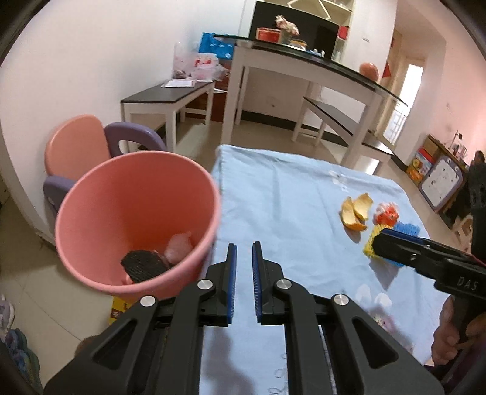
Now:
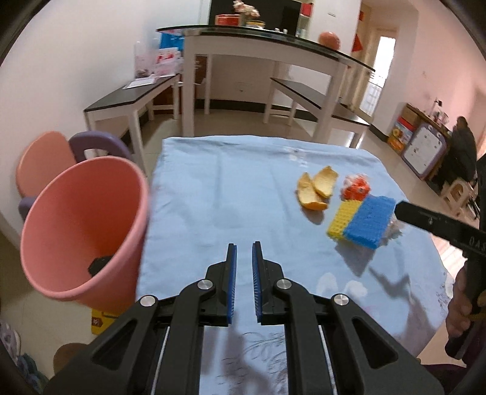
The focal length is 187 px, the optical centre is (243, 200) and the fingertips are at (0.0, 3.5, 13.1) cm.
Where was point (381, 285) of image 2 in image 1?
[402, 299]
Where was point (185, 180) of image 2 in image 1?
[247, 189]
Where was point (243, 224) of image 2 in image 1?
[300, 236]
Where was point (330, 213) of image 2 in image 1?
[366, 234]
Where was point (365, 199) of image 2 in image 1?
[395, 225]
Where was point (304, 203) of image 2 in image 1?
[347, 223]
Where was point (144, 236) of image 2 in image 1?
[215, 237]
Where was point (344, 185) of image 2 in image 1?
[377, 211]
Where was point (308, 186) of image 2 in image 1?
[350, 209]
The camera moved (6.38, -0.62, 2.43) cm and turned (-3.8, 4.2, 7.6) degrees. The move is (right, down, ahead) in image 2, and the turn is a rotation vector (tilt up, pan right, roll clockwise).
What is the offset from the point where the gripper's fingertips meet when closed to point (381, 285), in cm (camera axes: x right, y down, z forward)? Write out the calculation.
Match in image 1: (402, 299)
Lens distortion: too large to triangulate
Estimated depth ≈ 17.9 cm
Right of the camera ≈ 18.4 cm
Down from the camera ≈ 11.4 cm
From the fingertips = (right, down, depth) - fingertips = (18.4, 11.4, 17.9) - (0.0, 3.5, 13.1) = (18.4, 7.9, 4.8) cm
Is that point where the fingertips would close? no
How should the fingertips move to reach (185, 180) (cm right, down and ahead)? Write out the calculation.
Match in image 1: (247, 189)
Lens distortion: small
Without the rotation = (247, 189) rotated by (3.8, -4.2, -7.6) degrees = (231, 177)
Shift in x = 231 - 185 = 46 px
Pixels from centre = 231 - 243 = -12 px
Depth = (focal length * move right - pixels from centre * move ahead) / shift = (187 * 6.38 - (-12) * 2.43) / 46 = (1193.06 - (-29.16)) / 46 = 1222.22 / 46 = 26.6 cm
Right of the camera ≈ -8.5 cm
Down from the camera ≈ -2.9 cm
From the fingertips = (right, down, depth) - fingertips = (-8.5, -2.9, 26.6) - (0.0, 3.5, 13.1) = (-8.5, -6.4, 13.5) cm
Is that point where the fingertips would close? no
